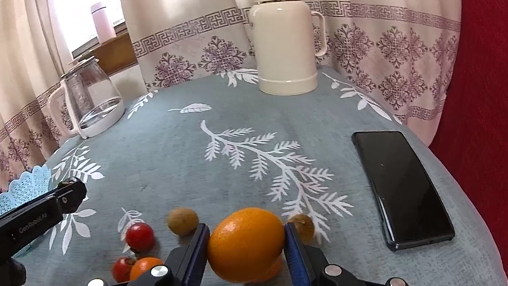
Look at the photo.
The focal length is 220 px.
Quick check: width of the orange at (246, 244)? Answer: ~42 millimetres.
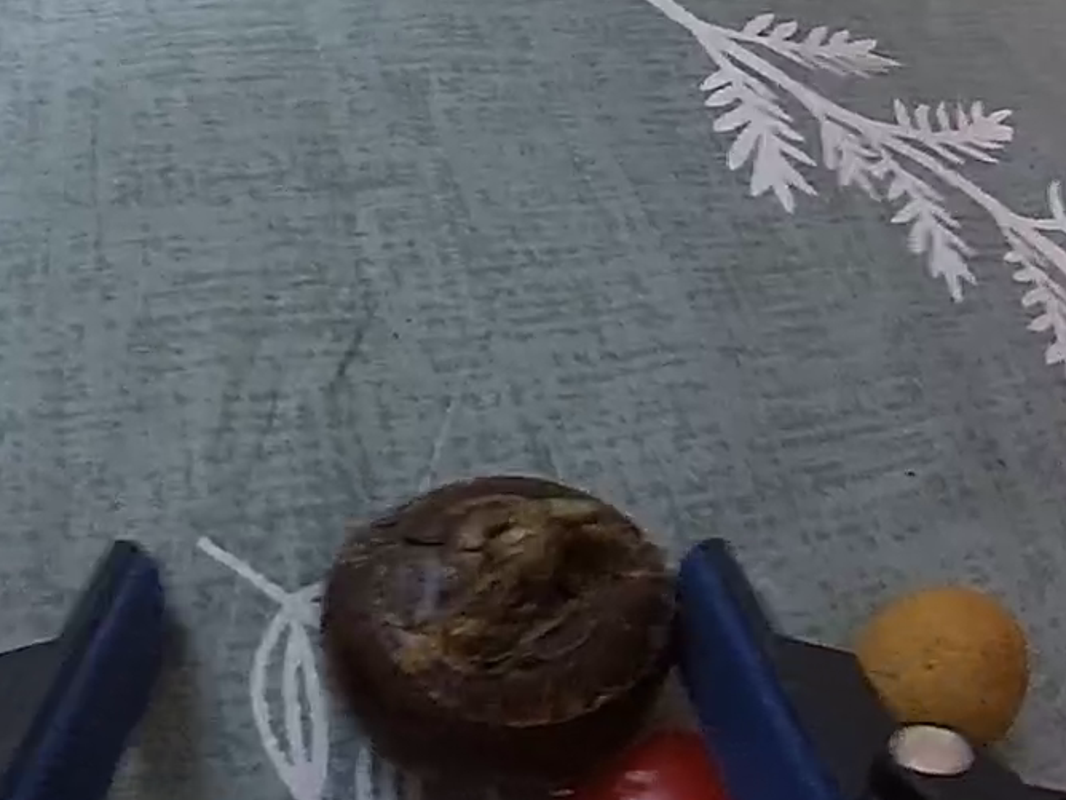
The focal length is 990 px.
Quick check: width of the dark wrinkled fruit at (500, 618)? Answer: ~40 millimetres.
